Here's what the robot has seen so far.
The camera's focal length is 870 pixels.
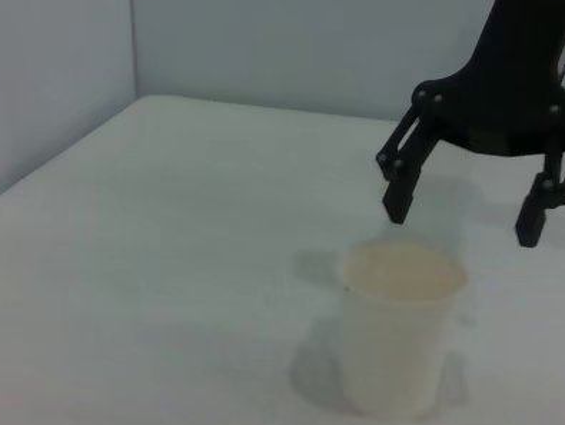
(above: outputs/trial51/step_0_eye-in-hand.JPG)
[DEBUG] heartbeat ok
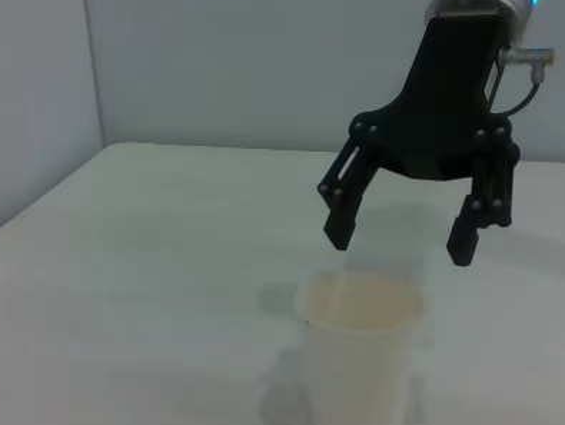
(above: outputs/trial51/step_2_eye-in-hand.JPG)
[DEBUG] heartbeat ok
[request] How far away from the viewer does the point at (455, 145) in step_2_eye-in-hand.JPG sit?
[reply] Estimated at 19.6 inches.
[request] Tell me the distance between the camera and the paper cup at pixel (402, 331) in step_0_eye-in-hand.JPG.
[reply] 17.4 inches, roughly.
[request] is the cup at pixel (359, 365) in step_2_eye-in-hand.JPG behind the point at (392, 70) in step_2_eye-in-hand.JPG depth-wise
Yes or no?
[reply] No.
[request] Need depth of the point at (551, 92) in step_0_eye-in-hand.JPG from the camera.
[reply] It's 18.3 inches away.
